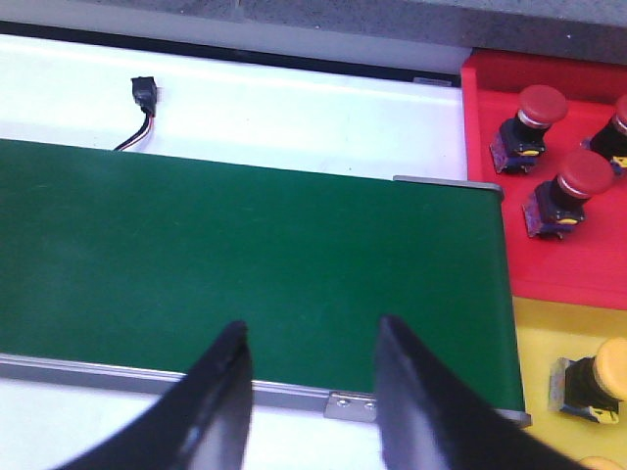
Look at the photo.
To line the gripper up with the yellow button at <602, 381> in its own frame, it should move 16.2 centimeters right and 11.1 centimeters down.
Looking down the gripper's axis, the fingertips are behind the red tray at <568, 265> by 25.5 centimeters.
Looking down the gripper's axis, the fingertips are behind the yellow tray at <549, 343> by 20.7 centimeters.
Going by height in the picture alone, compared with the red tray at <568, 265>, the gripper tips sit lower.
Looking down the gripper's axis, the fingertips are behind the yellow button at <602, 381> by 13.2 centimeters.
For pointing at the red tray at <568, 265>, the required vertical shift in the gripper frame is down.
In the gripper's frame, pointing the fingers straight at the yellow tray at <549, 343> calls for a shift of 17.1 centimeters right and 13.6 centimeters down.
